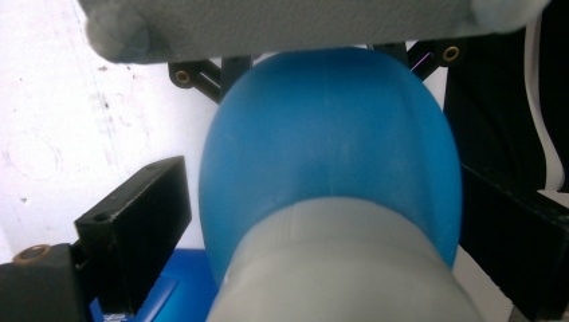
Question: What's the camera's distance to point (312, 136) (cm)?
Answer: 6.5 centimeters

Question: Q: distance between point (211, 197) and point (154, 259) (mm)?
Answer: 25 millimeters

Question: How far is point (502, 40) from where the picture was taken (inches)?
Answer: 11.9 inches

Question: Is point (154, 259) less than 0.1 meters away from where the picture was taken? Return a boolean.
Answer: true

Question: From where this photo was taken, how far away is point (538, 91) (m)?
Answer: 0.300 meters

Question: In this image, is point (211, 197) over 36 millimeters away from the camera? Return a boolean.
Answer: true

